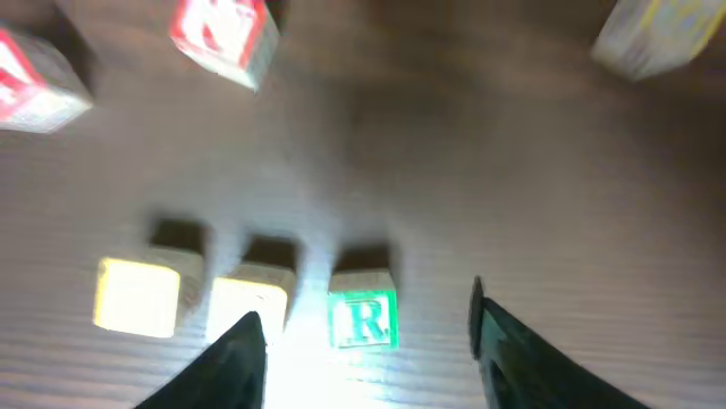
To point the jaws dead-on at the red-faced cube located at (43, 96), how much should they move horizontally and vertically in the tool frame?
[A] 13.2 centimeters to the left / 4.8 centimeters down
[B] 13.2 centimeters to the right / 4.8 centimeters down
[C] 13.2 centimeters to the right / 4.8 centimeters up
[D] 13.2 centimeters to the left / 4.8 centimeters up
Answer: D
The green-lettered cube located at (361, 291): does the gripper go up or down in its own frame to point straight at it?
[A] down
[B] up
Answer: A
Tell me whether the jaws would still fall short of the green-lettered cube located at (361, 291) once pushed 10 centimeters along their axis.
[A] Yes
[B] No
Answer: B
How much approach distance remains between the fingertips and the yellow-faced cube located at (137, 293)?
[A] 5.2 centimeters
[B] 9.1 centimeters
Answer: A
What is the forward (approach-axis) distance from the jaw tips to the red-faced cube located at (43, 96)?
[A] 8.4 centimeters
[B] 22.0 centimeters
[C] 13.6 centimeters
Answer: A
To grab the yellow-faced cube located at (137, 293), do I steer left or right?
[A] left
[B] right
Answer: A
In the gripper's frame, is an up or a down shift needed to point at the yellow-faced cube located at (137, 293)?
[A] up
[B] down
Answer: B
